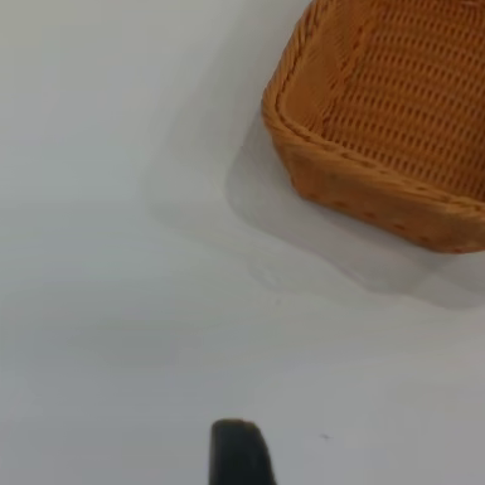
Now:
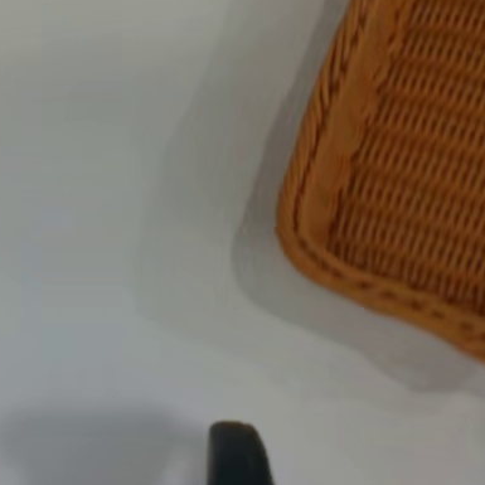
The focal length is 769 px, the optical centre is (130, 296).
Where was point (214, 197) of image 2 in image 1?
[216, 133]
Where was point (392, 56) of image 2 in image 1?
[363, 41]
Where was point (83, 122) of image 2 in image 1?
[115, 72]
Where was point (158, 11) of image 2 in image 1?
[183, 6]
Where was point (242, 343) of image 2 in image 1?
[229, 240]
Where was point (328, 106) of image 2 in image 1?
[309, 26]
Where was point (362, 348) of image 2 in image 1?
[330, 254]
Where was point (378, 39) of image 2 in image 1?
[351, 8]
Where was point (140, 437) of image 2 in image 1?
[136, 302]
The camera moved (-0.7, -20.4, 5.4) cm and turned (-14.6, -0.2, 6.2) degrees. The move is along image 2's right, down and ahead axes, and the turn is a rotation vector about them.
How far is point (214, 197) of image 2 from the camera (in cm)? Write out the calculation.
Same point in image 1: (216, 133)
Lens distortion: small
With the camera's turn undone = (216, 133) rotated by (14.6, 0.2, -6.2) degrees = (196, -98)
Disparity in y = -98 − 197 = -295 px
Pixels from centre = -98 − 296 = -394 px
Depth = (focal length × move down − pixels from centre × move ahead) / disparity = (769 × (-20.4) − (-394) × 5.4) / (-295) = (-15687.6 − (-2127.6)) / (-295) = -13560 / (-295) = 46.0 cm
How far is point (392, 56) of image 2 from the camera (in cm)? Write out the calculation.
Same point in image 1: (363, 41)
Lens distortion: small
With the camera's turn undone = (363, 41) rotated by (14.6, 0.2, -6.2) degrees = (353, -231)
Disparity in y = -231 − 56 = -287 px
Pixels from centre = -231 − 296 = -527 px
Depth = (focal length × move down − pixels from centre × move ahead) / disparity = (769 × (-20.4) − (-527) × 5.4) / (-287) = (-15687.6 − (-2845.8)) / (-287) = -12841.8 / (-287) = 44.7 cm
